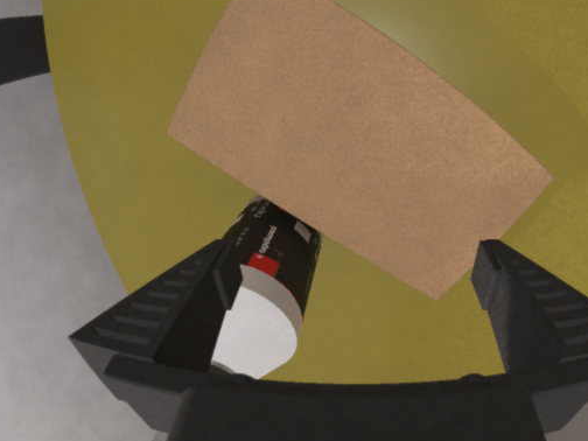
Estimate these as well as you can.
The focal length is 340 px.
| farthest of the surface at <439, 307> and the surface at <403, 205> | the surface at <439, 307> |
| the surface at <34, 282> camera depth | 48.4 cm |
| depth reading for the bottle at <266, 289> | 16.2 cm |
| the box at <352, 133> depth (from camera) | 17.7 cm |
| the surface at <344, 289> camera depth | 28.4 cm |
